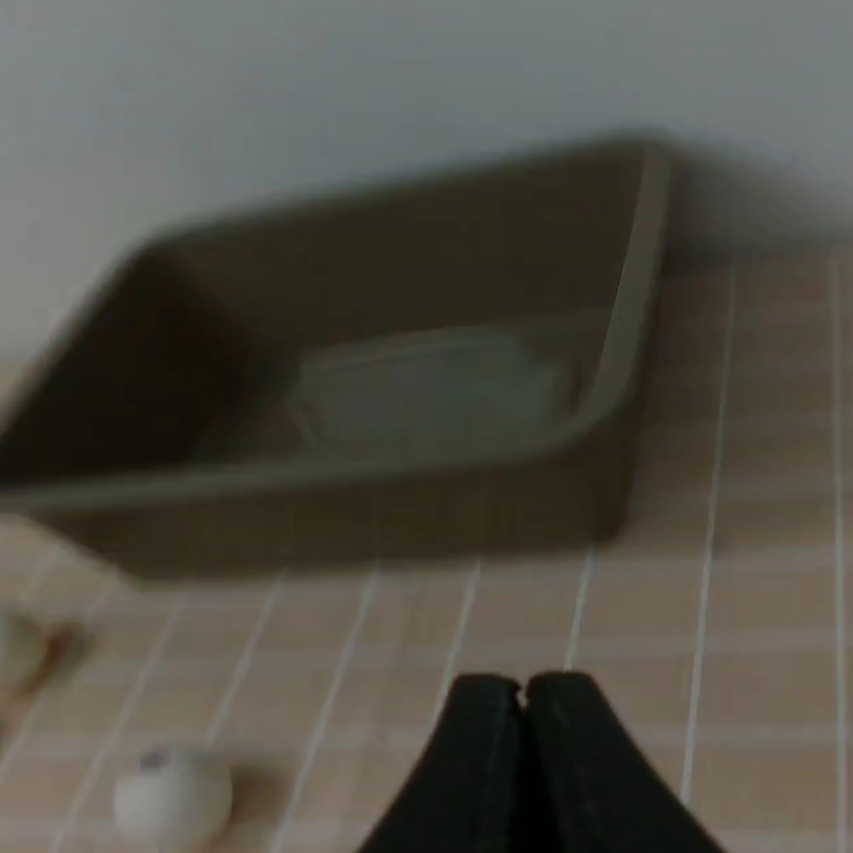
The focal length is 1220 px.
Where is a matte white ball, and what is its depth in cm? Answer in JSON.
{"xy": [173, 794], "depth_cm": 42.2}
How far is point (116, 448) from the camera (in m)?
0.604
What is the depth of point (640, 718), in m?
0.415
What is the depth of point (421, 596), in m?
0.496
